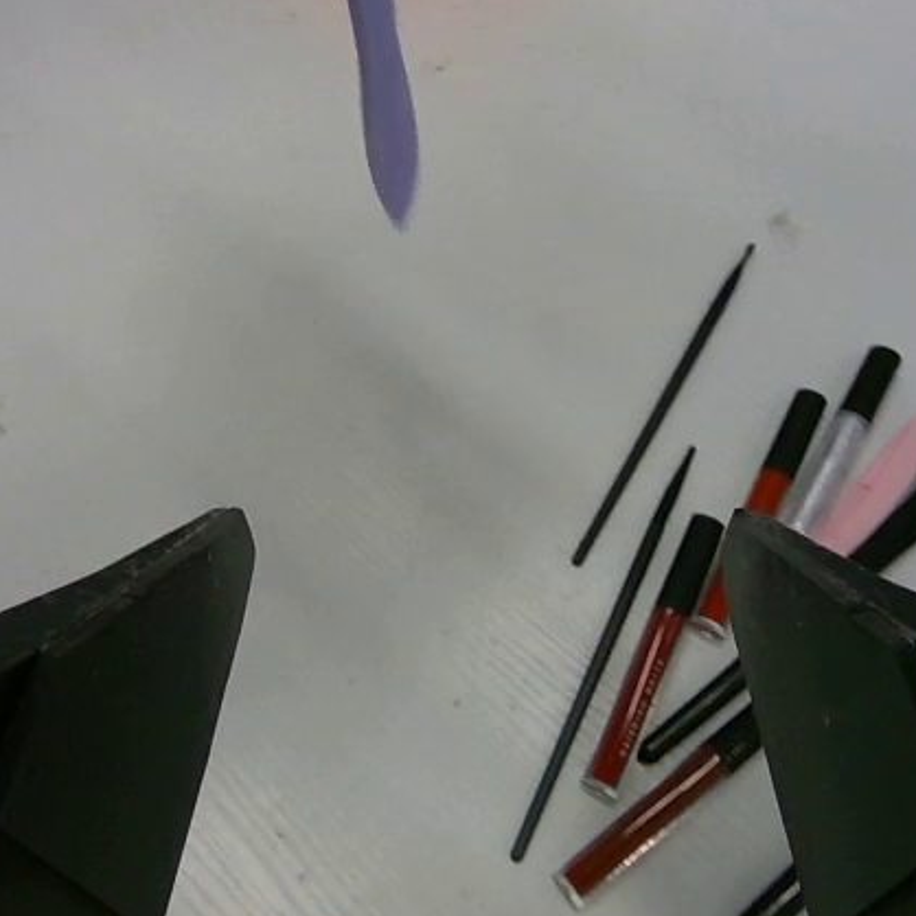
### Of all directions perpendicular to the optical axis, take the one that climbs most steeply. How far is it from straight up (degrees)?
66°

